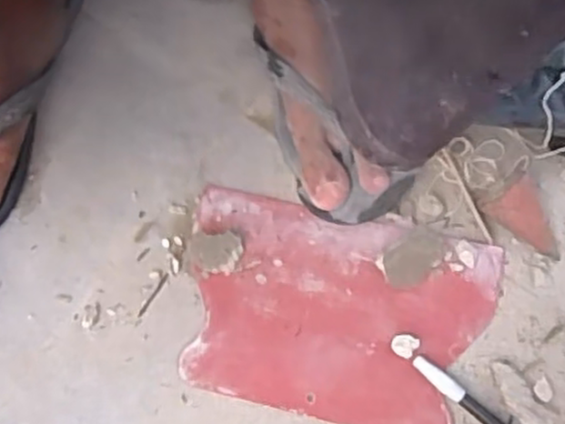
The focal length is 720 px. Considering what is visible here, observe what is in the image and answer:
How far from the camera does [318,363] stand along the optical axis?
1.581ft

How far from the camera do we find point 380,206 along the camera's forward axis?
504 millimetres

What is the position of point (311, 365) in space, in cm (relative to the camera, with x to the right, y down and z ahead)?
(1.9, 10.2, 48.1)

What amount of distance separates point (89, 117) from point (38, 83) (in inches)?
1.83

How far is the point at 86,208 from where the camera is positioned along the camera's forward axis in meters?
0.53

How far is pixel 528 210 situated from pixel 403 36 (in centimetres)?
19.9

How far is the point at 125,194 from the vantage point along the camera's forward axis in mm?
531

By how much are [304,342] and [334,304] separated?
3.4 centimetres

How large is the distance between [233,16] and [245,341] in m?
0.27

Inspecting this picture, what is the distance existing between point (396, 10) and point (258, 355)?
0.24 m

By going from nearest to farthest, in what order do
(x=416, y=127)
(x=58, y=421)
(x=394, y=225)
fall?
(x=416, y=127) < (x=58, y=421) < (x=394, y=225)

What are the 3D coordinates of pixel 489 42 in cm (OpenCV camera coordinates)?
(8.7, -7.2, 30.8)

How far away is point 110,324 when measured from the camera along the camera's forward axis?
49.5 centimetres

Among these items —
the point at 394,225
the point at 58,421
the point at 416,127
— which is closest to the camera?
the point at 416,127

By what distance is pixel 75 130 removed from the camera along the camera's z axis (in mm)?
549

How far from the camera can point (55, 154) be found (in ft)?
1.78

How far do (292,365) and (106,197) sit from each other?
0.605 ft

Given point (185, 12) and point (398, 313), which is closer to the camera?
point (398, 313)

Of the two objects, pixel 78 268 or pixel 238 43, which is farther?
pixel 238 43

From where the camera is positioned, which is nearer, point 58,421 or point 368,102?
point 368,102

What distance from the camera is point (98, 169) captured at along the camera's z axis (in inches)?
21.16

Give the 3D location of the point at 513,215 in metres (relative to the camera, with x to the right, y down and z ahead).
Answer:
(0.158, 0.002, 0.503)

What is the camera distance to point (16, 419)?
0.47 m
